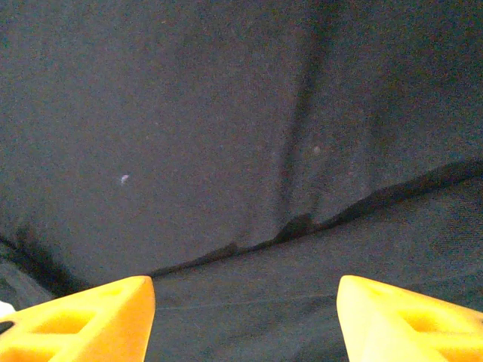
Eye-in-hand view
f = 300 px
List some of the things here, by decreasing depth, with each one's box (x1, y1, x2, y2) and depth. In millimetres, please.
black fabric: [0, 1, 483, 287], 212 mm
black fabric: [146, 177, 483, 361], 206 mm

